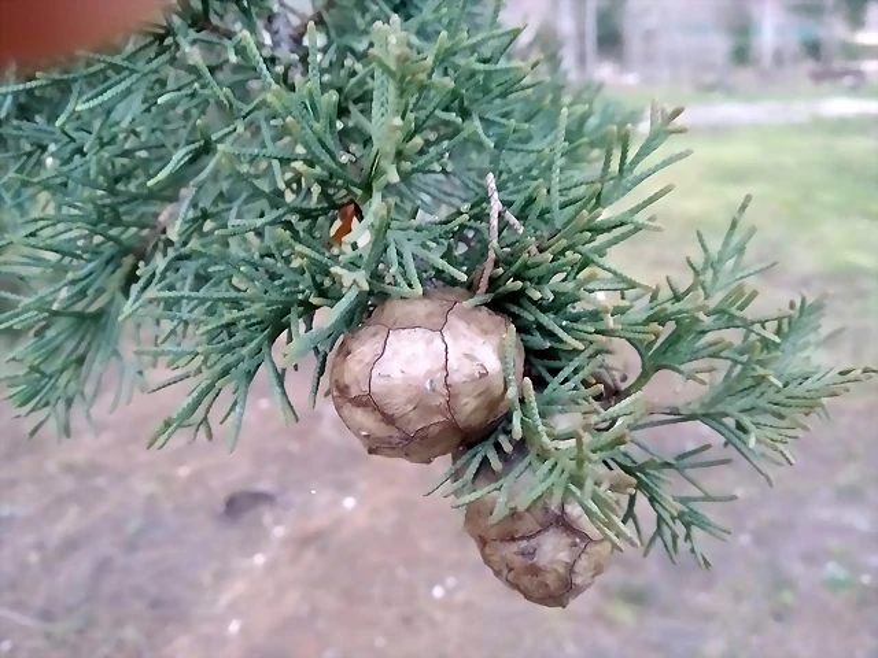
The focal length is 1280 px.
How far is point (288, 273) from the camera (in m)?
0.223
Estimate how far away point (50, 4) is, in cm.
13.2
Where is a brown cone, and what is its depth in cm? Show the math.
Location: (423, 376)
Endpoints: (342, 420), (509, 328)
Size in the image = √((509 − 342)² + (420 − 328)²) = 191 px
True size ≈ 3.0 cm
Distance = focal length × true size / size in the image = 1280 × 3.0 / 191 = 20.1 cm
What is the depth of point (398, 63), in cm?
19.6
